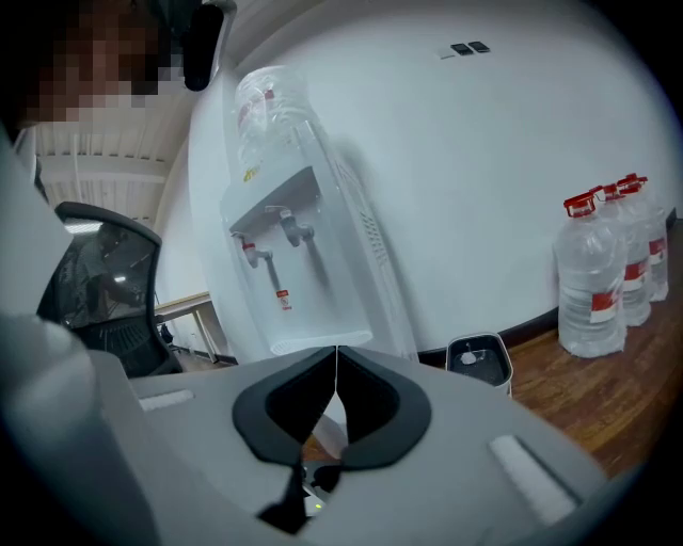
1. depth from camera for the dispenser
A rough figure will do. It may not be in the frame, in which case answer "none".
235 mm
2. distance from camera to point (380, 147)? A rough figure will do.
539 mm
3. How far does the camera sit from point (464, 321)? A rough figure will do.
517 mm
